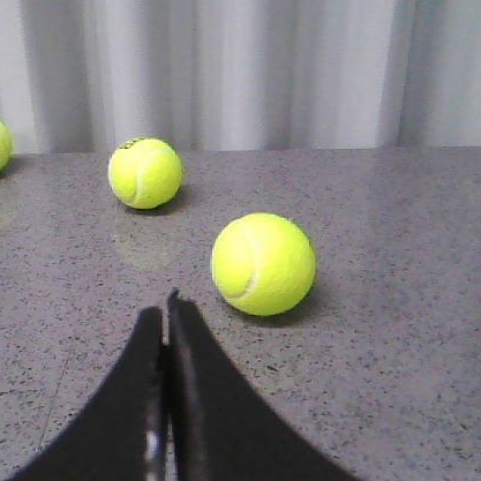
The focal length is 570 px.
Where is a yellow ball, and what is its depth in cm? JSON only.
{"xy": [145, 170], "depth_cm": 50.2}
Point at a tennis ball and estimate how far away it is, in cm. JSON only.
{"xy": [263, 261], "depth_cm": 35.1}
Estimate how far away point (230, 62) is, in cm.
64.7
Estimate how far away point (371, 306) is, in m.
0.386
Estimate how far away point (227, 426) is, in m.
0.072
